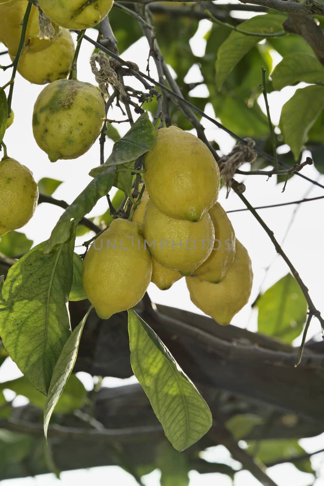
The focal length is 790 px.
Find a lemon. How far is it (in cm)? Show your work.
Location: (117, 268)
Edges: (105, 318), (127, 221)
Size in pixels = √((127 - 105)² + (318 - 221)²) = 99 px
Actual size ≈ 8.4 cm
Distance = focal length × actual size / size in pixels = 790 × 8.4 / 99 = 67.0 cm
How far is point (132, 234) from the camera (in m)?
0.67
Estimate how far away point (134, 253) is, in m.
0.67
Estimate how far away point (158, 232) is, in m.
0.67
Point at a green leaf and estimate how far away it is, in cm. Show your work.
Location: (167, 387)
Edges: (128, 311), (196, 441)
Size in pixels = √((196 - 128)² + (441 - 311)²) = 147 px
Actual size ≈ 13.4 cm
Distance = focal length × actual size / size in pixels = 790 × 13.4 / 147 = 72.0 cm
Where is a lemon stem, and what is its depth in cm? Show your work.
Location: (76, 55)
Edges: (71, 79), (81, 30)
Size in pixels = √((81 - 71)² + (79 - 30)²) = 50 px
Actual size ≈ 4.6 cm
Distance = focal length × actual size / size in pixels = 790 × 4.6 / 50 = 72.7 cm
